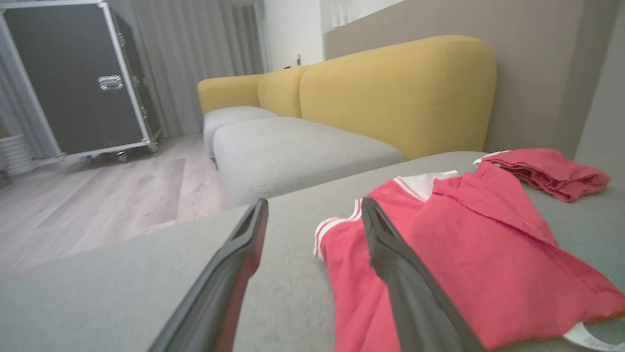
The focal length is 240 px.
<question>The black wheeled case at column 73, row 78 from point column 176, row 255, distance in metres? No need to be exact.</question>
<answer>Approximately 2.48m.</answer>
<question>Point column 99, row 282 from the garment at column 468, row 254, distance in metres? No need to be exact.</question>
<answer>Approximately 0.40m.</answer>
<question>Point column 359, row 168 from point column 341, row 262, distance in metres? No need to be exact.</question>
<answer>Approximately 0.50m.</answer>
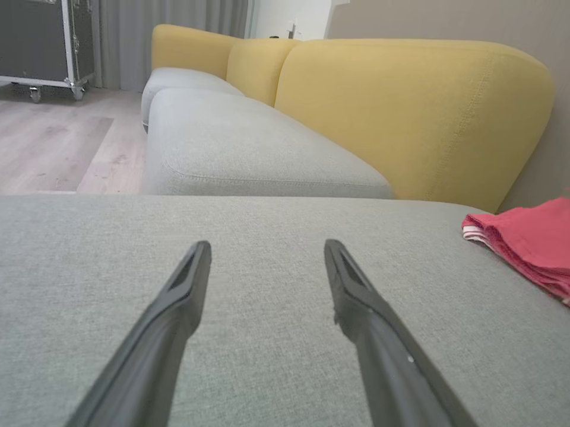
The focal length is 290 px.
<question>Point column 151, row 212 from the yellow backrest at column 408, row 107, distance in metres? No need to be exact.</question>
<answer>Approximately 0.70m.</answer>
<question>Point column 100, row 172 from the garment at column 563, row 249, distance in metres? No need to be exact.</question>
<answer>Approximately 1.39m.</answer>
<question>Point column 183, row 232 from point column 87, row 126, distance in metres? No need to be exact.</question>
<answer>Approximately 1.88m.</answer>
